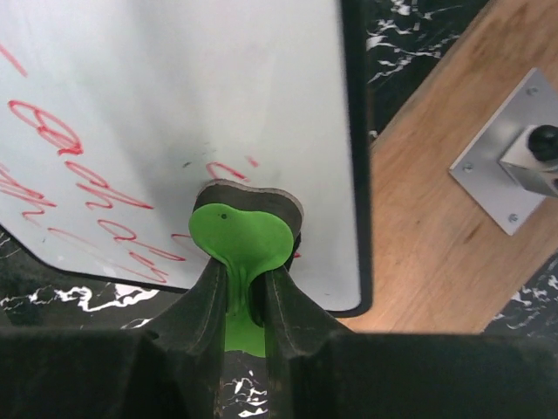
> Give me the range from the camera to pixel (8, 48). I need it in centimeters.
It's about 10.8 cm away.
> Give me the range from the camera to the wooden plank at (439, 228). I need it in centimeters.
It's about 32.2 cm away.
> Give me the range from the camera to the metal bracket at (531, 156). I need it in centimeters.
It's about 29.1 cm away.
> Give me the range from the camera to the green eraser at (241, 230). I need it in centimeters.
It's about 11.9 cm away.
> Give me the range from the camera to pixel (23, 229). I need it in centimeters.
It's about 20.4 cm away.
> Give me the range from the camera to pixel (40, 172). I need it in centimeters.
It's about 15.6 cm away.
